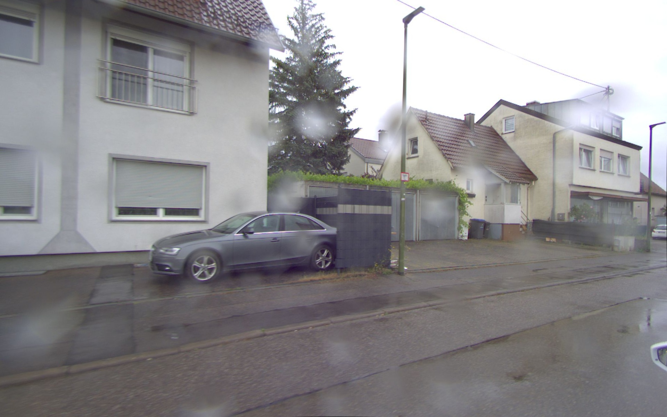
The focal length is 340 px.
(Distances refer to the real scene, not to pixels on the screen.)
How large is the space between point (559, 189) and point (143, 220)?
22.2 m

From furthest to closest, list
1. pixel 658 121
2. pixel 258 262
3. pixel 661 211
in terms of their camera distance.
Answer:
pixel 661 211 > pixel 658 121 > pixel 258 262

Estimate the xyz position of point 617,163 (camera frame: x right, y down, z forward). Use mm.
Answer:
(20323, -3325, 24716)

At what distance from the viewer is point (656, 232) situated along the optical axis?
1401 inches

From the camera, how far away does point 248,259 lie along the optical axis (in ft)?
23.8

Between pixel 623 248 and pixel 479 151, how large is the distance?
8.40m

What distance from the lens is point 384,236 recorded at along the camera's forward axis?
27.8 feet

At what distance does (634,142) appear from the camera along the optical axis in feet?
83.6

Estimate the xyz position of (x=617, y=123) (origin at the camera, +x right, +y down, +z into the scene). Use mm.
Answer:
(20913, -6259, 25392)

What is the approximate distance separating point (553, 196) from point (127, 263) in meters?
22.5

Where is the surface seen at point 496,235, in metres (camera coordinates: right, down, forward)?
(8.96, 1.32, 19.10)

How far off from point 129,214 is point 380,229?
6.26 m

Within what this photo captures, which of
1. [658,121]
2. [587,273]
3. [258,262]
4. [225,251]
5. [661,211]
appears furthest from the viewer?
[661,211]

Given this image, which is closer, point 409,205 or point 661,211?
point 409,205

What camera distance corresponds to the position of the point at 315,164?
23.6 metres

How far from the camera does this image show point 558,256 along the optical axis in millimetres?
12668

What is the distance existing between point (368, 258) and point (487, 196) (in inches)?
582

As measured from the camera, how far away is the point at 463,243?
14505 mm

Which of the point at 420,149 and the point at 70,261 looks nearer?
the point at 70,261

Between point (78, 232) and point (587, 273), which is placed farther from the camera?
point (587, 273)

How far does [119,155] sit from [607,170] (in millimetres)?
28045

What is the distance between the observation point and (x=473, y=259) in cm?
1093

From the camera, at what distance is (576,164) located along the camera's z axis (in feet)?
68.5
